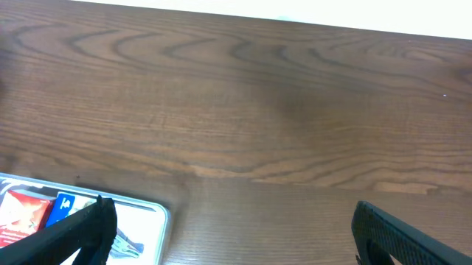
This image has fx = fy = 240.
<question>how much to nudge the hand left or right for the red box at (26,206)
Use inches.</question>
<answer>left: 12.1 inches</answer>
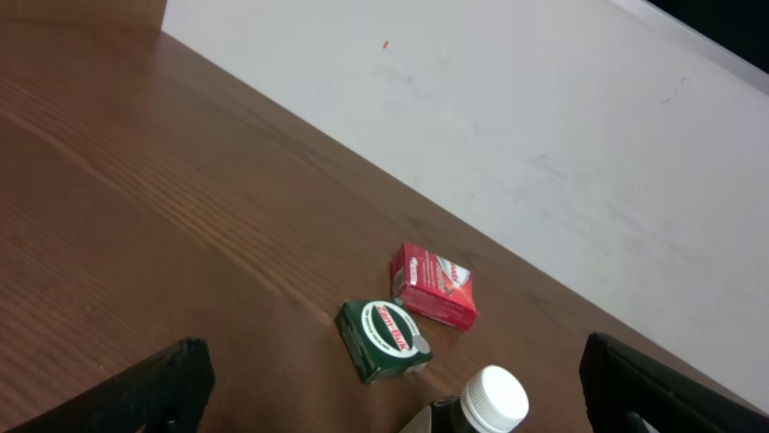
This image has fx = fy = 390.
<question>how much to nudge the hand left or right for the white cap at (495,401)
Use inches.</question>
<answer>right: 2.1 inches</answer>
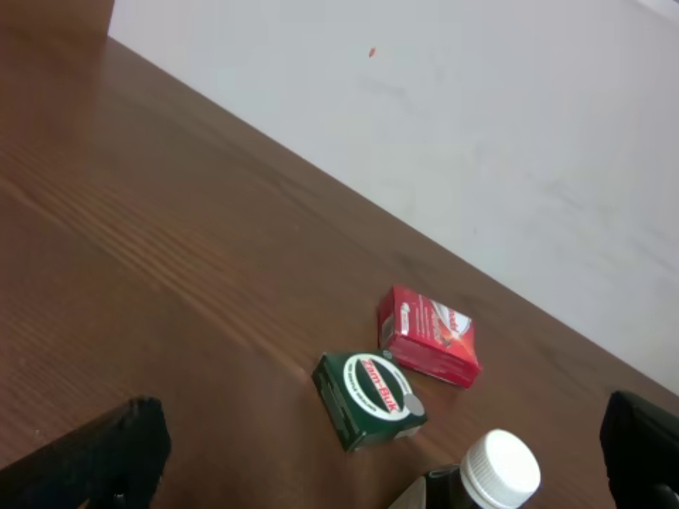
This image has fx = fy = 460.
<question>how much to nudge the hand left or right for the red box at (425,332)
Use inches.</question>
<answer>right: 1.6 inches</answer>
